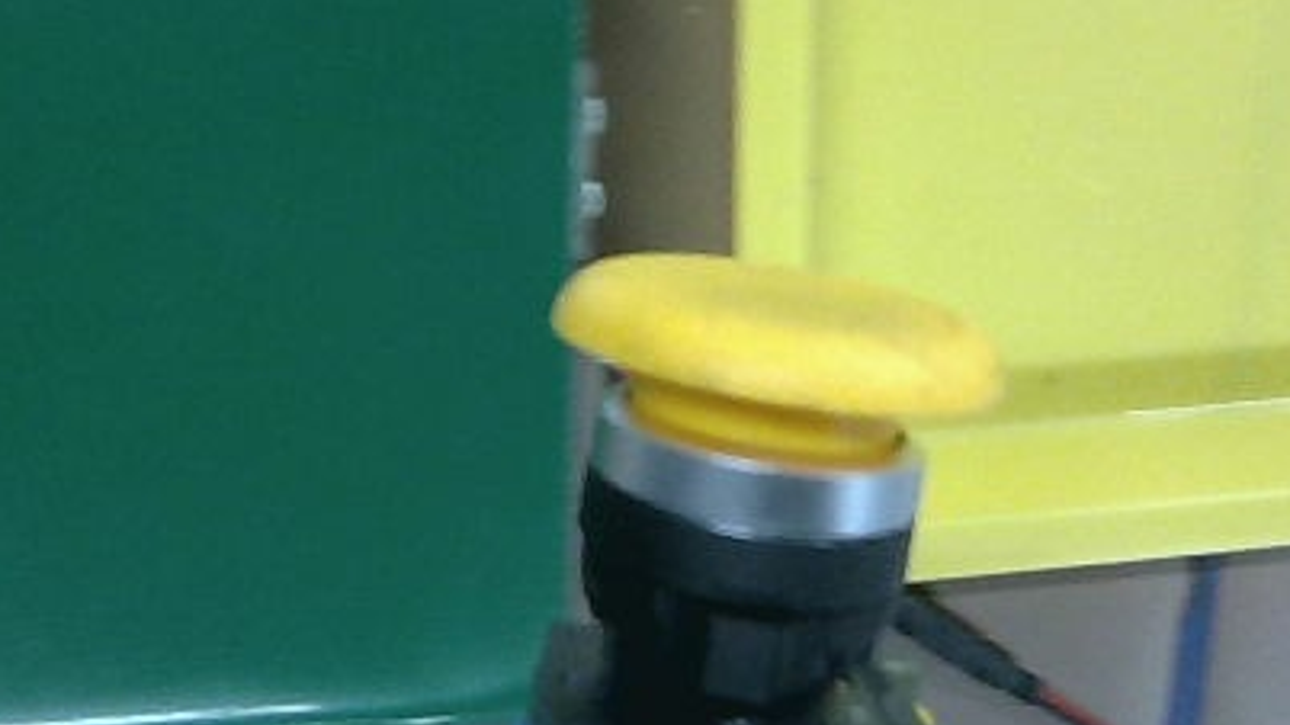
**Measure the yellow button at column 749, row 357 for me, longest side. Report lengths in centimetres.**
Somewhere around 4.1 cm.

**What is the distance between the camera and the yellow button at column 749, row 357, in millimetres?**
129 mm, roughly.

